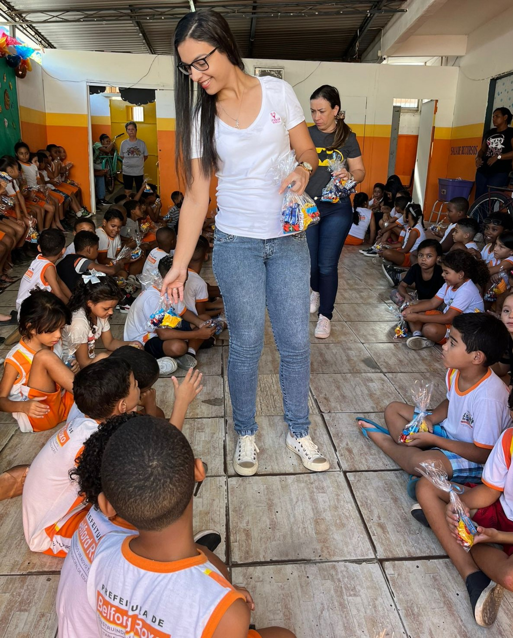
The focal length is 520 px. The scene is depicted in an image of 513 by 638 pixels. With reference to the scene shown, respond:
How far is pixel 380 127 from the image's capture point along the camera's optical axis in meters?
9.97

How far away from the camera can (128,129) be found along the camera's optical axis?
965 cm

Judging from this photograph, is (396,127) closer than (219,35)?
No

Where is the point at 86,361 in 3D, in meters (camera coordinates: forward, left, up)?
(2.83, 0.93, -0.23)

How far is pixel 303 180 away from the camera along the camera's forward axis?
180 cm

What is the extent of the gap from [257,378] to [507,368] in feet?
4.80

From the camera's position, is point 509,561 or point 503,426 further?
point 503,426

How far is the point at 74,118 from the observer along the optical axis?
9.12 m

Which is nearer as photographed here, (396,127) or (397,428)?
(397,428)

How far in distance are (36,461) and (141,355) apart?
2.35ft

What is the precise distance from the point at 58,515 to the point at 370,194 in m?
9.63

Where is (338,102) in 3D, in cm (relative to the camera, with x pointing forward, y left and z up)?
(342, -55, 143)

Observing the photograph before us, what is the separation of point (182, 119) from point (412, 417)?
1597 millimetres

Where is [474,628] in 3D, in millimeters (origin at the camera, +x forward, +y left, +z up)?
(1502, -634, -899)

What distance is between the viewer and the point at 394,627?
4.91 feet

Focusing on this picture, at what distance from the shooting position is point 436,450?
6.77 feet

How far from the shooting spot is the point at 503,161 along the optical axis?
7.12 meters

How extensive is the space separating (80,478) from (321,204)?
262cm

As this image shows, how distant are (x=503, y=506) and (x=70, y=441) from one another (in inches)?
55.9

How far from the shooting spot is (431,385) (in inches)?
92.4

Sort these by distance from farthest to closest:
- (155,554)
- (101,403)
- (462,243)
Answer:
(462,243) → (101,403) → (155,554)

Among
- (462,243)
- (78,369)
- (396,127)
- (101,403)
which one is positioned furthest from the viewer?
(396,127)

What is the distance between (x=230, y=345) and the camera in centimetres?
210
